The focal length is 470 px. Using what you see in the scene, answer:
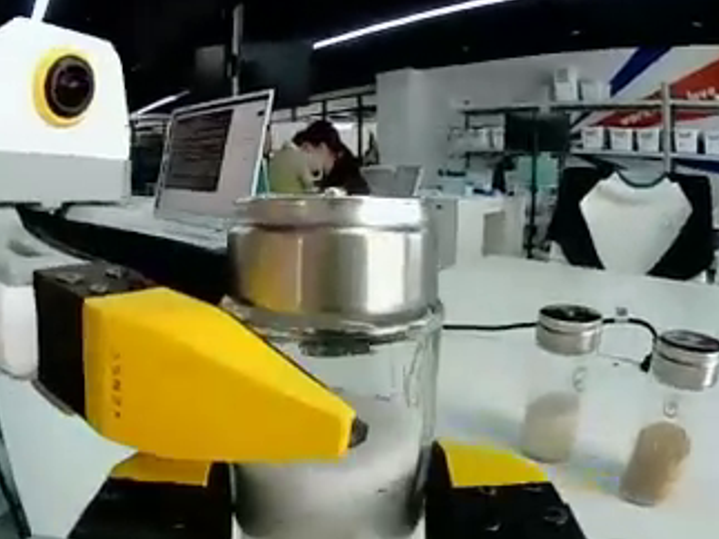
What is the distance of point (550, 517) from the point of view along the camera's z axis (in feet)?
0.242

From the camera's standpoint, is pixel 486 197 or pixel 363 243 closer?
pixel 363 243

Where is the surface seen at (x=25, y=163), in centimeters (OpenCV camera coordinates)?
(-10.3, -3.1, 11.6)

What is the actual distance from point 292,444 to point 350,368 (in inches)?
0.67

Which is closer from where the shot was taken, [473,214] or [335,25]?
[473,214]

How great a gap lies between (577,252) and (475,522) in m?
1.219

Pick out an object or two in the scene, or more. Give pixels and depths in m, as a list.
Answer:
- upright seasoning bottle (381, 482): 0.086 m

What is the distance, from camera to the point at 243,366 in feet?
0.223

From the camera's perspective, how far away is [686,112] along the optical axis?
146.44 inches

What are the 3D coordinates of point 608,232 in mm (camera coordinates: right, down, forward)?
(660, -84, 1115)

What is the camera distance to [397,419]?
0.084 m

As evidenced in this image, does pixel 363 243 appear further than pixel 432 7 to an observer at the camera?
No

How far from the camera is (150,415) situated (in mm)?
70

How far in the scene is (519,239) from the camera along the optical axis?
4132mm

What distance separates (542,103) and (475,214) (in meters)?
2.236

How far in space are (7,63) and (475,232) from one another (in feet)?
11.995

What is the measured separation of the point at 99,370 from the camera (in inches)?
2.73

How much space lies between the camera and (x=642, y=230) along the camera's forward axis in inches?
41.70
